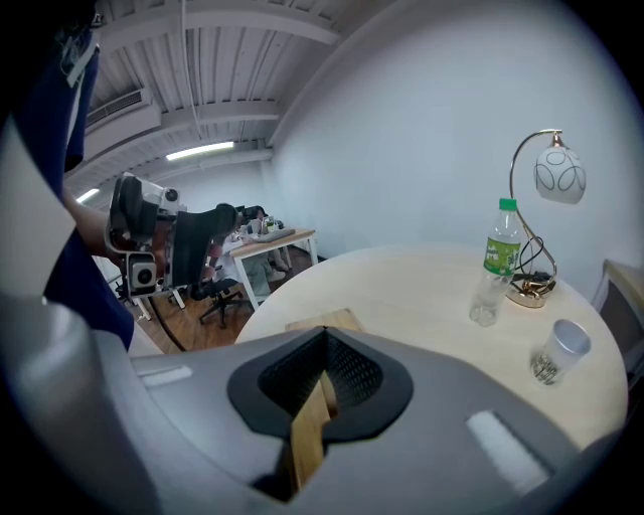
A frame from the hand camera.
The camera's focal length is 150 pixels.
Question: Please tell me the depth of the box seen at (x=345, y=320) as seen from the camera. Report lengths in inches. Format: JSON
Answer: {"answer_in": 9.1}

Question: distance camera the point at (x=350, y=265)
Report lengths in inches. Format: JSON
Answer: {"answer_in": 22.3}

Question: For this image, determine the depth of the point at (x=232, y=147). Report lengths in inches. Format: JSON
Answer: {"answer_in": 91.2}

